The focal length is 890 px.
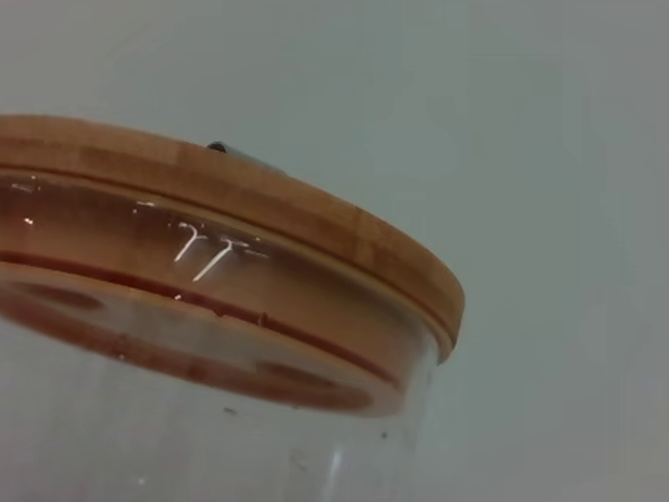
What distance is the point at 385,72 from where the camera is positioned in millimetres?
406

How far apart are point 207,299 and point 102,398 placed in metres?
0.152

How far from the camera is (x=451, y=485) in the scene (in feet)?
1.154

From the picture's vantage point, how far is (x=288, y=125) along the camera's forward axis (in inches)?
16.03

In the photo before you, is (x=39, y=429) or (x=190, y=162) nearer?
(x=190, y=162)

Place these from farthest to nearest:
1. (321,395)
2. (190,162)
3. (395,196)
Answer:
(395,196)
(321,395)
(190,162)

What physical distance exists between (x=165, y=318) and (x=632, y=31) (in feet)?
0.866

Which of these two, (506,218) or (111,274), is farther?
(506,218)

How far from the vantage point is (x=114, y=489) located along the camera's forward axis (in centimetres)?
33.2

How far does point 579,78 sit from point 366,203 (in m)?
0.108

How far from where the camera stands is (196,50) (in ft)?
1.380

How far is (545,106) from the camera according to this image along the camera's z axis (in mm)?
385

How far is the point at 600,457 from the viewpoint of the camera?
343 millimetres

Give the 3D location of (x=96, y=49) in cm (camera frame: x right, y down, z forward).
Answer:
(-11.0, -9.3, 42.4)

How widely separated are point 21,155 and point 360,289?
83 millimetres

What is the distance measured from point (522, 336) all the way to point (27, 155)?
220 millimetres

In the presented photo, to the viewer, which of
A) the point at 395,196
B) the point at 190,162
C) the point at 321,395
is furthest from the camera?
the point at 395,196

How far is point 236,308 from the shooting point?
20.6cm

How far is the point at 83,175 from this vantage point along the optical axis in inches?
7.95

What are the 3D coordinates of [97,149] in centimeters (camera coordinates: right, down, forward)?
(-5.2, -2.2, 20.2)

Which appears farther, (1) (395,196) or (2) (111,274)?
(1) (395,196)

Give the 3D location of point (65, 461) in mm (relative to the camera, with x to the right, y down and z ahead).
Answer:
(-98, 78, 336)

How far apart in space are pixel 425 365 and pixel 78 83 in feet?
0.815
